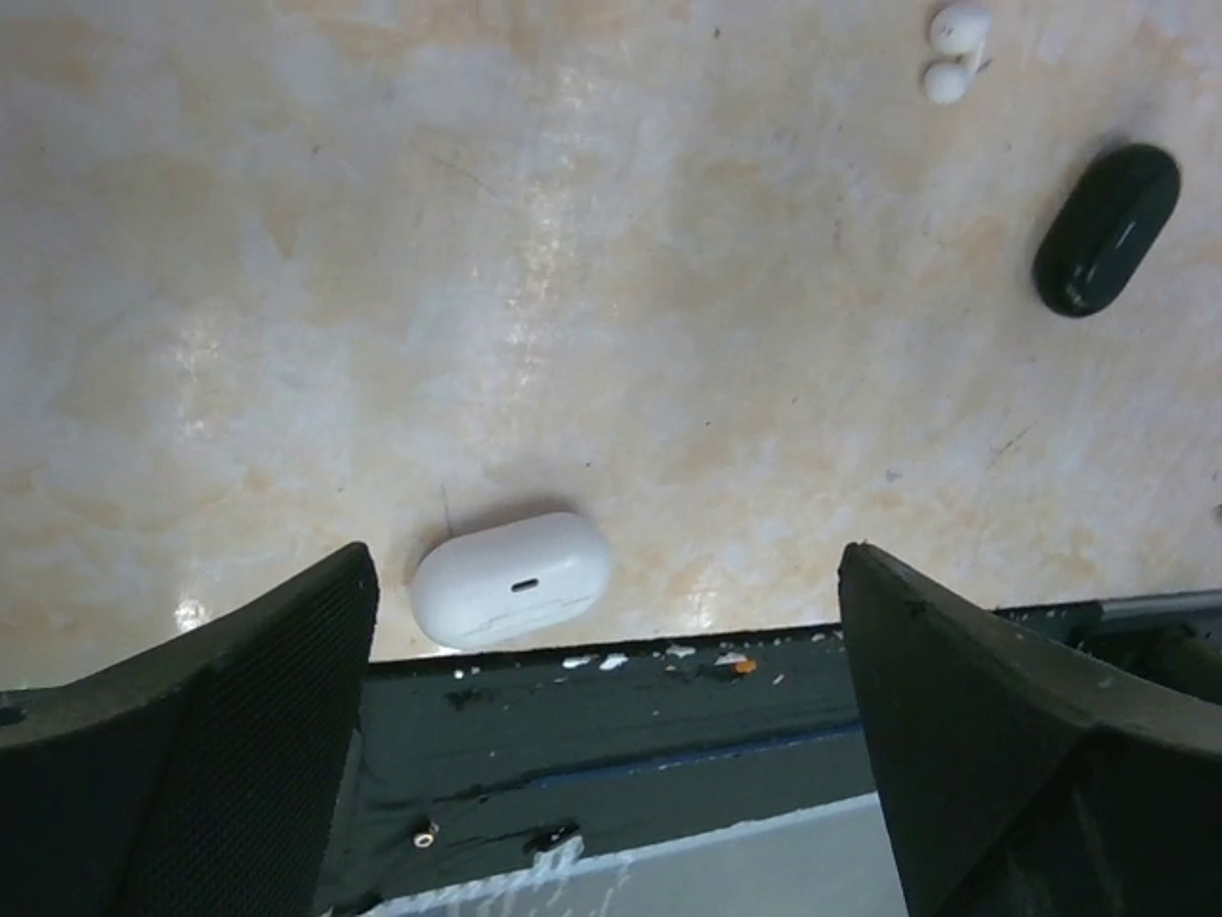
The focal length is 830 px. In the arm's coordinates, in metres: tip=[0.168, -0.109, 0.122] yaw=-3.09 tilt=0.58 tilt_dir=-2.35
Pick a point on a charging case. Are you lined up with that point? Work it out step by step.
Charging case: at (514, 577)
Where the gripper would land: (441, 360)
Offset right in the picture ~ 0.012 m
Offset up in the picture ~ -0.068 m
Picture right, in the arm's axes = (cos(yaw), sin(yaw)) = (cos(-3.09), sin(-3.09)) = (-0.999, -0.052)
Picture up, in the arm's axes = (-sin(yaw), cos(yaw)) = (0.052, -0.999)
Move = offset right * picture right + offset up * picture up = 0.012 * (-0.999, -0.052) + (-0.068) * (0.052, -0.999) = (-0.016, 0.067) m
Target = tip + move = (0.168, -0.109) + (-0.016, 0.067) = (0.152, -0.042) m
Distance to move = sqrt((-0.016)**2 + 0.067**2) = 0.069 m
Lined up (within 0.02 m)? 0.069 >= 0.02, so no
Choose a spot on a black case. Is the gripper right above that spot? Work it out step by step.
Black case: at (1110, 220)
Where the gripper would land: (441, 360)
Offset right in the picture ~ 0.245 m
Offset up in the picture ~ 0.022 m
Picture right, in the arm's axes = (cos(yaw), sin(yaw)) = (cos(-3.09), sin(-3.09)) = (-0.999, -0.052)
Picture up, in the arm's axes = (-sin(yaw), cos(yaw)) = (0.052, -0.999)
Move = offset right * picture right + offset up * picture up = 0.245 * (-0.999, -0.052) + 0.022 * (0.052, -0.999) = (-0.244, -0.035) m
Target = tip + move = (0.168, -0.109) + (-0.244, -0.035) = (-0.076, -0.144) m
Distance to move = sqrt((-0.244)**2 + (-0.035)**2) = 0.246 m
Lined up (within 0.02 m)? 0.246 >= 0.02, so no
